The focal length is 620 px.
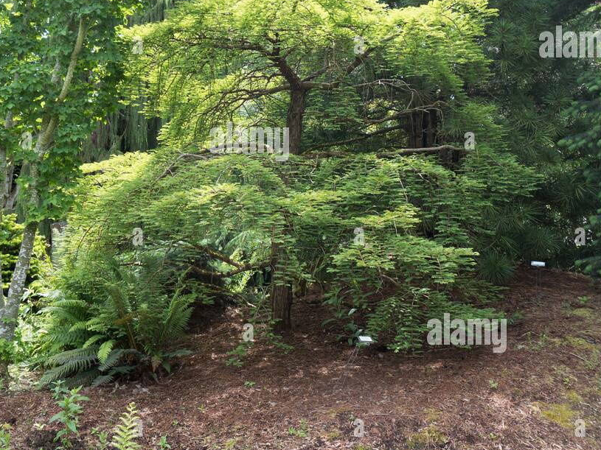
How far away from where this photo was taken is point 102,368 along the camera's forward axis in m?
5.01

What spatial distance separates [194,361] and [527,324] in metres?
3.14

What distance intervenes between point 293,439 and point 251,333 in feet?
5.61

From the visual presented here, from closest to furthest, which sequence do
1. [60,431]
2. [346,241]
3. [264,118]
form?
[60,431] → [346,241] → [264,118]

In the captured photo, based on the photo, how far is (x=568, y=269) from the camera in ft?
25.8

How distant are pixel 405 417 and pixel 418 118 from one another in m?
3.43

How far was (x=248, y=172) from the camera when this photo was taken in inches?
193

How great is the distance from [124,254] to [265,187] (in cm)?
167

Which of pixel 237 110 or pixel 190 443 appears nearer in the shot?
pixel 190 443

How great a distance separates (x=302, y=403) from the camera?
4705 mm

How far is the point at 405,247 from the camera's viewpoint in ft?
14.8

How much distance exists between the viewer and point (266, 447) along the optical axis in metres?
4.18

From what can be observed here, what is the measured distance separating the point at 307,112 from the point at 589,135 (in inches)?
110

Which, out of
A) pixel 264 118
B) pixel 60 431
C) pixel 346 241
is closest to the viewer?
pixel 60 431

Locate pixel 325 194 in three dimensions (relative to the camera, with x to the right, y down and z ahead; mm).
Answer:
(172, -217, 4428)

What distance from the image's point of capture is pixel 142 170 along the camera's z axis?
17.3 ft

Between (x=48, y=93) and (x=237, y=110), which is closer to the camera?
(x=48, y=93)

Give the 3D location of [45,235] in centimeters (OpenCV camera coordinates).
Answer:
(-394, 16, 939)

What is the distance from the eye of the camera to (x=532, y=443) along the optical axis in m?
4.37

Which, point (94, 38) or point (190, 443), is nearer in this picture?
point (190, 443)

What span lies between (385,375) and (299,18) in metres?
2.92

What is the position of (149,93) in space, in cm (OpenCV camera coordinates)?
(-148, -128, 592)

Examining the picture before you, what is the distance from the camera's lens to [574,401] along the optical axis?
495 cm
